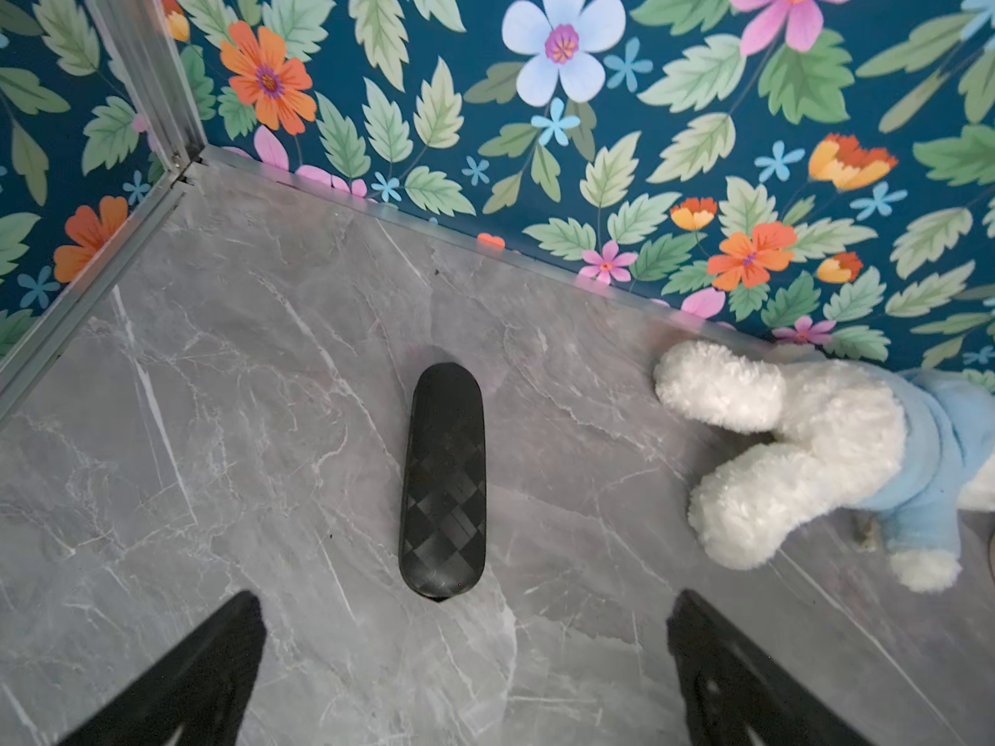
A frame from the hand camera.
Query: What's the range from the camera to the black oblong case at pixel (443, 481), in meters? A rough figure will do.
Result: Estimated at 0.30 meters.
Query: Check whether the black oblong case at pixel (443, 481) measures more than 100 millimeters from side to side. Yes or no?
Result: no
